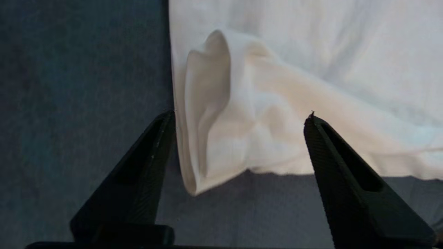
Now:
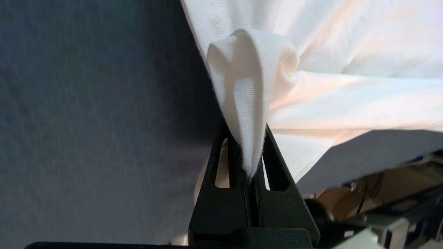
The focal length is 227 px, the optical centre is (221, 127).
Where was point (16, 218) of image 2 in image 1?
out of view
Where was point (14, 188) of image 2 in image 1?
out of view
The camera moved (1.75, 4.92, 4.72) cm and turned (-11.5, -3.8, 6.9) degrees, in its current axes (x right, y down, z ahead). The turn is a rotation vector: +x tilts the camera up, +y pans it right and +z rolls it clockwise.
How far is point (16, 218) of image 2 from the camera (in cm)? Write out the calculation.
Match in image 1: out of view, so can't triangulate
Estimated depth ≈ 12.6 cm
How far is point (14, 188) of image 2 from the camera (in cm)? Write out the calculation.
Match in image 1: out of view, so can't triangulate
Estimated depth ≈ 11.7 cm
